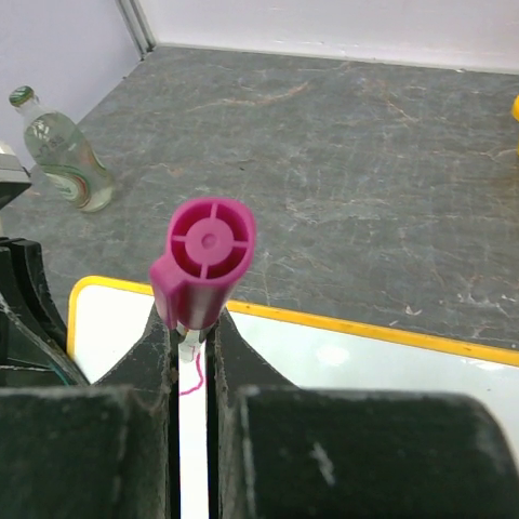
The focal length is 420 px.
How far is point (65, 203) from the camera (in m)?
0.596
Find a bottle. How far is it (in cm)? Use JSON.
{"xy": [58, 146], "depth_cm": 49.1}
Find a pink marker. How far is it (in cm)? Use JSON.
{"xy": [205, 260], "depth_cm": 6.2}
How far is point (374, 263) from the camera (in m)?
0.394
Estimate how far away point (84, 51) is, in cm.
75.5
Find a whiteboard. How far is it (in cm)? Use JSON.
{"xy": [343, 354], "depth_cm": 21.6}
